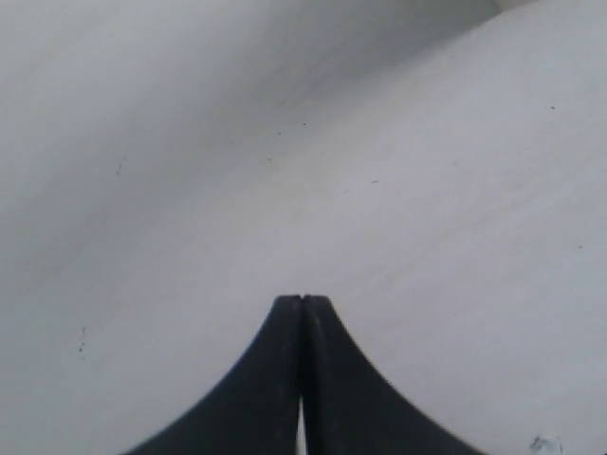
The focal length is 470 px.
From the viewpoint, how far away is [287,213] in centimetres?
28.2

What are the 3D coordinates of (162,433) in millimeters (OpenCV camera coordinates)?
(-18, 30, 63)

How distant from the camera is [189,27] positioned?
0.845 feet

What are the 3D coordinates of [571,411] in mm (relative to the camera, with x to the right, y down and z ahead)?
(179, 136, 312)

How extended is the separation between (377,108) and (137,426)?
10.33 inches

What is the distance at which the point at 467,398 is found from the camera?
31.1 centimetres

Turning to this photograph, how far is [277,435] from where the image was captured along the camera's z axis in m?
0.062

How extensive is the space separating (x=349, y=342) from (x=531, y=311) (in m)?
0.246

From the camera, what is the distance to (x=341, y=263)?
0.949 feet

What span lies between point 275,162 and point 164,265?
0.314ft

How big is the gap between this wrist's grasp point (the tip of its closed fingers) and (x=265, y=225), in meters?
0.168

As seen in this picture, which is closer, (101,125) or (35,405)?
(101,125)

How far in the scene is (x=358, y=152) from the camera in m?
0.272

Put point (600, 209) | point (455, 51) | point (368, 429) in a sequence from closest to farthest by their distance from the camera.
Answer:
1. point (368, 429)
2. point (455, 51)
3. point (600, 209)

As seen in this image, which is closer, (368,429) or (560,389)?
(368,429)

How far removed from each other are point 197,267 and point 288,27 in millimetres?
152

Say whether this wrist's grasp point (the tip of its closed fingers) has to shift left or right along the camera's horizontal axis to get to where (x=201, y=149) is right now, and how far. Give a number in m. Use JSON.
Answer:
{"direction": "left", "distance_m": 0.060}

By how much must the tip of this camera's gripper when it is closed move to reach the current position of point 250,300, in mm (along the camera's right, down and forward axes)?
(-34, 27, 177)

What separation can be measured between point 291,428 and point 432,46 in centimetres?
23.7

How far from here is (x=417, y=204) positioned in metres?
0.279

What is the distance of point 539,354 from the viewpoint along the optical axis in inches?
11.90

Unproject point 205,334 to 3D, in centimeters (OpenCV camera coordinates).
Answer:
(-6.2, 8.2, 30.3)

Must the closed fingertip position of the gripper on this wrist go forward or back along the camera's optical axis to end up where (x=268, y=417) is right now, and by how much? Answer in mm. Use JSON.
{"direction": "back", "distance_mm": 53}

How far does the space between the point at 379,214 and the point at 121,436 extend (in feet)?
0.762

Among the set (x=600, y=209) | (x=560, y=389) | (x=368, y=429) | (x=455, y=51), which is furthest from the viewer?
(x=560, y=389)

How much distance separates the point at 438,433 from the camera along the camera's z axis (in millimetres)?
64
